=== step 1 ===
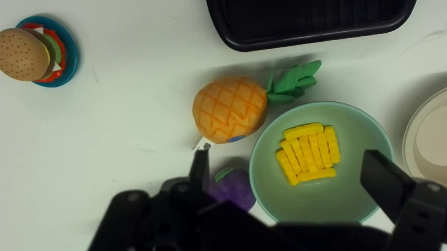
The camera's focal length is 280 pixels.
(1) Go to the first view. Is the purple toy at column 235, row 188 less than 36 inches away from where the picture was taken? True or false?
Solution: True
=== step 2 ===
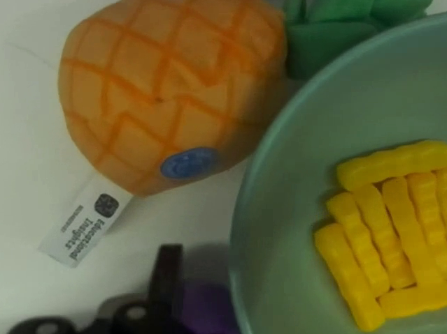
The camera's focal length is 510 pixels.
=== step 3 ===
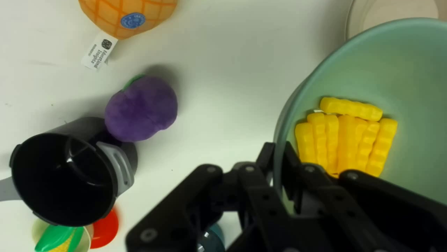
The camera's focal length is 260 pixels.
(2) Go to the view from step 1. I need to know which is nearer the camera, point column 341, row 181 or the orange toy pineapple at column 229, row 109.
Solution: Out of point column 341, row 181 and the orange toy pineapple at column 229, row 109, closest to the camera is the orange toy pineapple at column 229, row 109.
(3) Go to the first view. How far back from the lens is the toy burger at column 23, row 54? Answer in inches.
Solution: Along the camera's viewing axis, the toy burger at column 23, row 54 is 14 inches out.
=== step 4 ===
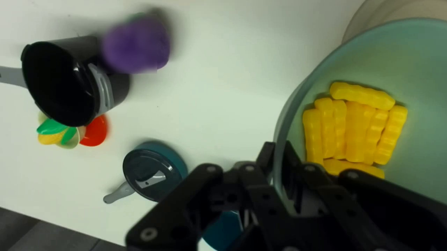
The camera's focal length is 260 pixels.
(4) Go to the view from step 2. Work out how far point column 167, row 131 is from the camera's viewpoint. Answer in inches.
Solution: Along the camera's viewing axis, point column 167, row 131 is 7 inches out.
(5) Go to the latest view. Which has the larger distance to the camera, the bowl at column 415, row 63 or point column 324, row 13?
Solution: Of the bowl at column 415, row 63 and point column 324, row 13, the one sitting further away is point column 324, row 13.
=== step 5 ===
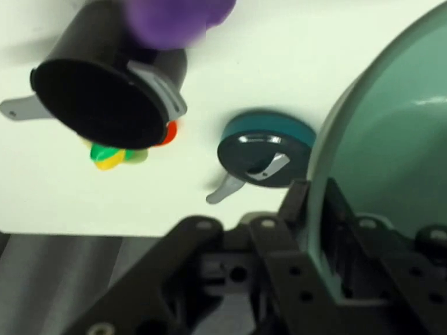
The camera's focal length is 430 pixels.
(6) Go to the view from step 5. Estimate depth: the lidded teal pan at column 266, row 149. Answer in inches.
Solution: The camera is separated from the lidded teal pan at column 266, row 149 by 18 inches.
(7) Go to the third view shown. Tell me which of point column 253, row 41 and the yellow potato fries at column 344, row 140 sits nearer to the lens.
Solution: Between point column 253, row 41 and the yellow potato fries at column 344, row 140, the lens is nearest to the yellow potato fries at column 344, row 140.
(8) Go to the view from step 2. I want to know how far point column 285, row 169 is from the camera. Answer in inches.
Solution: From where the picture was taken, point column 285, row 169 is about 8 inches away.
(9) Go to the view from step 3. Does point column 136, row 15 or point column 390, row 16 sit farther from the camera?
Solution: Given point column 136, row 15 and point column 390, row 16, the farther one from the lens is point column 390, row 16.
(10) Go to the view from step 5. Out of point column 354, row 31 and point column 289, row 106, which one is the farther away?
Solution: Between point column 289, row 106 and point column 354, row 31, the one that lies farther from the camera is point column 289, row 106.
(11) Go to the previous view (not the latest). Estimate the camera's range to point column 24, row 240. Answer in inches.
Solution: The camera sees point column 24, row 240 at a depth of 35 inches.
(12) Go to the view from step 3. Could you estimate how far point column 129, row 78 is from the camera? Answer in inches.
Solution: From where the picture was taken, point column 129, row 78 is about 13 inches away.
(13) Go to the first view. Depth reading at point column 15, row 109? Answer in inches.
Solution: The camera sees point column 15, row 109 at a depth of 17 inches.
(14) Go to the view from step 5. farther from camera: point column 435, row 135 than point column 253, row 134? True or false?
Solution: False
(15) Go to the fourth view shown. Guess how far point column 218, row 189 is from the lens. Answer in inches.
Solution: Point column 218, row 189 lies at roughly 4 inches from the camera.
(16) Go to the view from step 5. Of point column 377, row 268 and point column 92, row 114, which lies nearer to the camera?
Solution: When point column 377, row 268 and point column 92, row 114 are compared by distance to the camera, the closer is point column 377, row 268.
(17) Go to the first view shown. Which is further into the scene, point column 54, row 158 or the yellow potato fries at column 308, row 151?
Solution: When point column 54, row 158 and the yellow potato fries at column 308, row 151 are compared by camera distance, the farther is point column 54, row 158.
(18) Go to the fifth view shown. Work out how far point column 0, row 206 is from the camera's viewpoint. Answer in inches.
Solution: The distance between the lens and point column 0, row 206 is 33 inches.
